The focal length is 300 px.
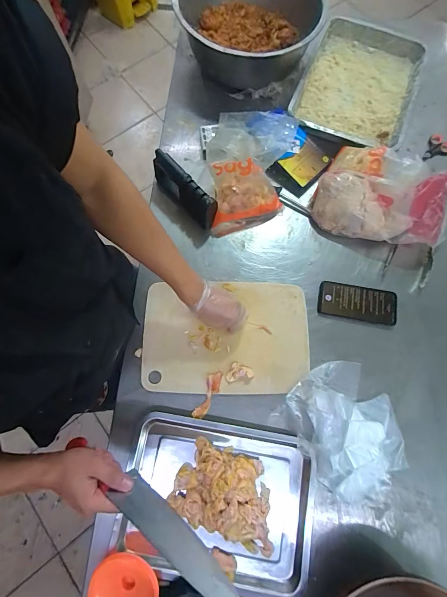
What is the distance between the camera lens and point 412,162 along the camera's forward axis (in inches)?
24.43

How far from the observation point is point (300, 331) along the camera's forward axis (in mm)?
648

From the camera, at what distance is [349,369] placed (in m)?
0.633

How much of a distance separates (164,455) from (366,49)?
116.7 cm

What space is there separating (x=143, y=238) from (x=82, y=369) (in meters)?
0.200

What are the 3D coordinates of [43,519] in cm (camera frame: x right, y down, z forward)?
(-75.3, 92.0, 124.3)

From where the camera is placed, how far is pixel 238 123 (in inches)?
28.25

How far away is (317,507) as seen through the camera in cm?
56.3

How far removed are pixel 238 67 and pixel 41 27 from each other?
623mm

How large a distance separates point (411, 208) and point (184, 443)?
680mm

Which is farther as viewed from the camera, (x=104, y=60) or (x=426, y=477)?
(x=104, y=60)

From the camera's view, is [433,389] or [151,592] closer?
[151,592]

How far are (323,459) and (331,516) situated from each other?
4.54 inches

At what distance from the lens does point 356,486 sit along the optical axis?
0.553 meters

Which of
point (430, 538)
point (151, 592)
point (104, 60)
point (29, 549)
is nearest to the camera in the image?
point (151, 592)

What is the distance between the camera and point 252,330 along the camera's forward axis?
64.6cm

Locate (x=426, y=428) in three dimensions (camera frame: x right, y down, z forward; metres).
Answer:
(0.414, 0.264, 0.607)

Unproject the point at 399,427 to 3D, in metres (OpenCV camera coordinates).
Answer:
(0.357, 0.261, 0.605)

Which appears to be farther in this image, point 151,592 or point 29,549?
point 29,549

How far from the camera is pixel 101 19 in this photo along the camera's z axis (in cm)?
201.1

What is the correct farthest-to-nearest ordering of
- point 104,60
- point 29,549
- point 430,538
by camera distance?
1. point 104,60
2. point 29,549
3. point 430,538

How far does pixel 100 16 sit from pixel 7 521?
2921mm

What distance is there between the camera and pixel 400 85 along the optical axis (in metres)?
0.817
